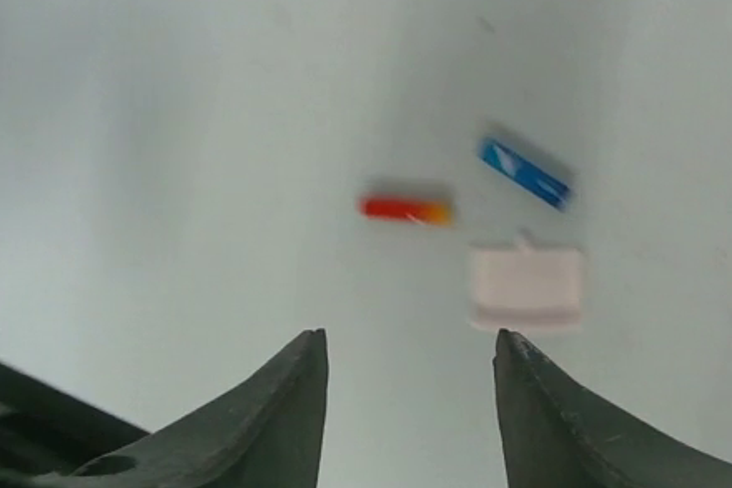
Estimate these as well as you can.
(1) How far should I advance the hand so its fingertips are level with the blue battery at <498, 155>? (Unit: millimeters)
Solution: Looks like 132 mm.
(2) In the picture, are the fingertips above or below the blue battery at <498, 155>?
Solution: In the picture, the fingertips are below the blue battery at <498, 155>.
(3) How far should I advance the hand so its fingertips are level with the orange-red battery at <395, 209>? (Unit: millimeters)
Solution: Looks like 128 mm.
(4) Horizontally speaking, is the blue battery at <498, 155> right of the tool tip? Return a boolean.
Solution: true
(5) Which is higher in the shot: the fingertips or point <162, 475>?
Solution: In the shot, the fingertips appear higher than point <162, 475>.
